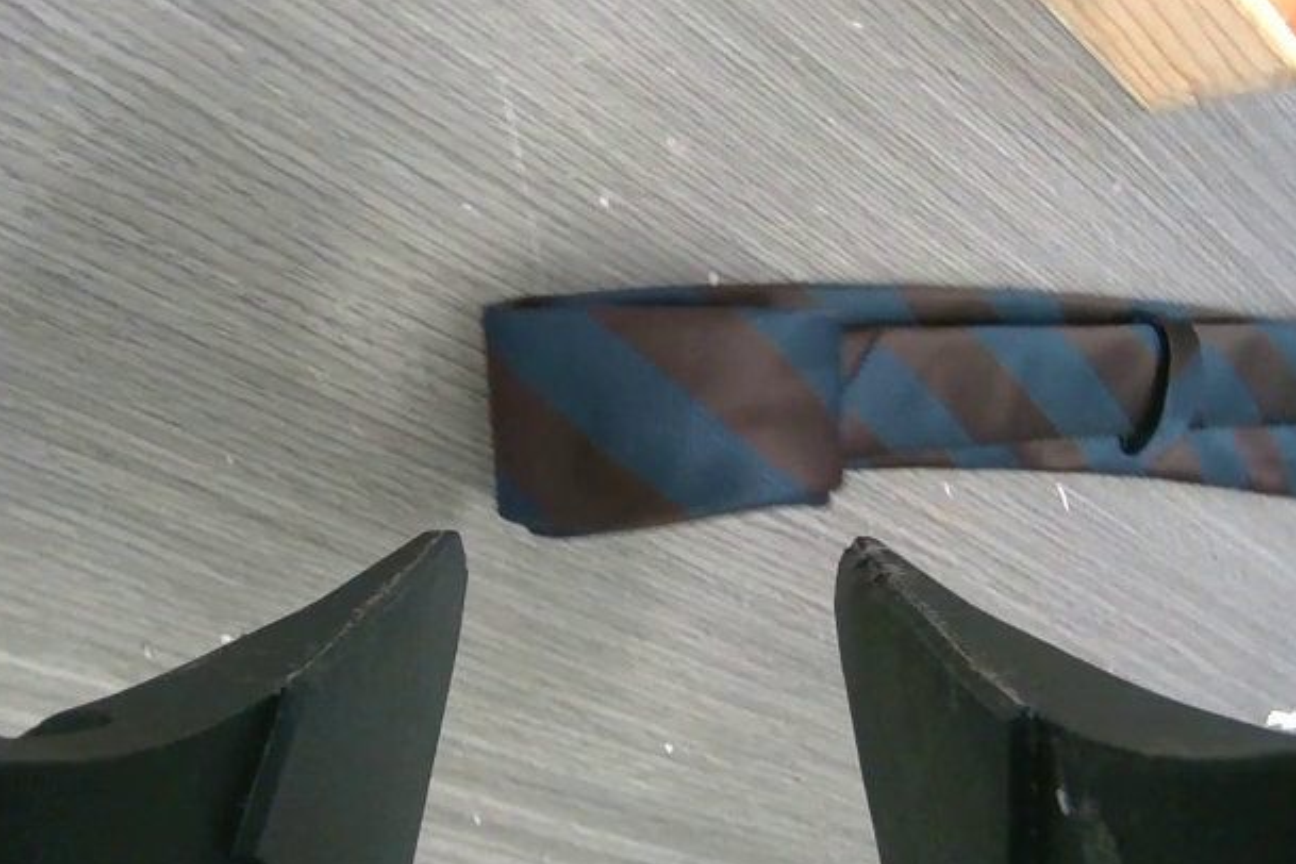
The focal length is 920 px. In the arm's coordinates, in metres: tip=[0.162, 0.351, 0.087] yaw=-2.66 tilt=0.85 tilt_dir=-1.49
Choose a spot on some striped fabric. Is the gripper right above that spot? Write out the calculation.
Striped fabric: at (694, 403)
Spot straight below the gripper: (562, 513)
Gap right in the image ≈ 0.024 m
Gap up in the image ≈ 0.022 m
Image right, in the arm's axes = (cos(yaw), sin(yaw)) = (cos(-2.66), sin(-2.66)) = (-0.886, -0.463)
Image up, in the arm's axes = (-sin(yaw), cos(yaw)) = (0.463, -0.886)
Move = gap right × image right + gap up × image up = 0.024 × (-0.886, -0.463) + 0.022 × (0.463, -0.886) = (-0.011, -0.031) m
New position = tip + move = (0.162, 0.351) + (-0.011, -0.031) = (0.151, 0.320) m
Length of the move = √((-0.011)² + (-0.031)²) = 0.033 m
Lined up (within 0.02 m)? 0.033 ≥ 0.02, so no
